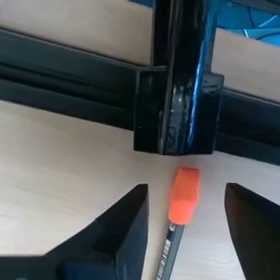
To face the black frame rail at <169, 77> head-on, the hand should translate 0.8 centimetres left and 4.9 centimetres up.
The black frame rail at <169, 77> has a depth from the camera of 7.0 centimetres.
